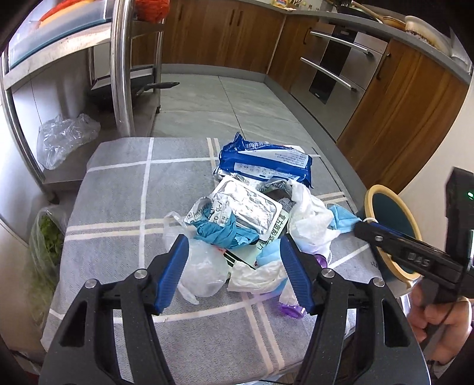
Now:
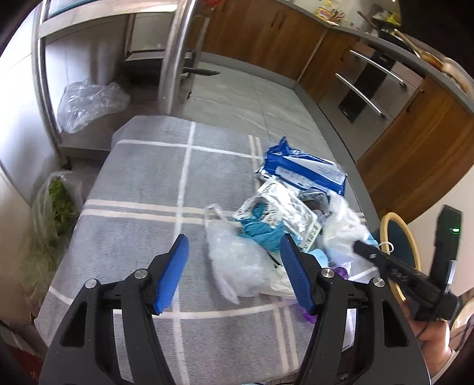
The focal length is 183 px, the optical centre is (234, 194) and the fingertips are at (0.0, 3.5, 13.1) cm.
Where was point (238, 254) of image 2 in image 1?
[191, 256]
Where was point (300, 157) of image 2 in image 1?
[258, 149]
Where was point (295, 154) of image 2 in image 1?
[252, 147]
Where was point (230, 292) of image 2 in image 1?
[187, 293]
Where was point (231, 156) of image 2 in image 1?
[189, 162]
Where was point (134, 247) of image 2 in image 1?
[107, 262]
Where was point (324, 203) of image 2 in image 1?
[289, 191]
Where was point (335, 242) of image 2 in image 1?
[302, 229]
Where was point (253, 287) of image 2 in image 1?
[212, 287]
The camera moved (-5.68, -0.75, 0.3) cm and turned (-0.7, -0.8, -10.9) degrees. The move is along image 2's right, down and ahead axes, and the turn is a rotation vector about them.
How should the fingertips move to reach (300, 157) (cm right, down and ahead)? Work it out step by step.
Match in image 1: (258, 149)
Lens distortion: too large to triangulate
Depth ≈ 29.3 cm
Right of the camera ≈ 11.1 cm
Down from the camera ≈ -6.3 cm
From the fingertips = (right, down, depth) - fingertips = (11.1, -6.3, 29.3) - (0.0, 3.5, 13.1) = (11.1, -9.8, 16.2) cm
Would the fingertips close on that exact spot? no
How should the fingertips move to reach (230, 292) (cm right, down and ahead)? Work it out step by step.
Match in image 1: (187, 293)
Lens distortion: too large to triangulate
Depth ≈ 15.4 cm
Right of the camera ≈ -0.4 cm
Down from the camera ≈ 9.1 cm
From the fingertips = (right, down, depth) - fingertips = (-0.4, 9.1, 15.4) - (0.0, 3.5, 13.1) = (-0.4, 5.6, 2.3) cm
Would the fingertips close on that exact spot? no
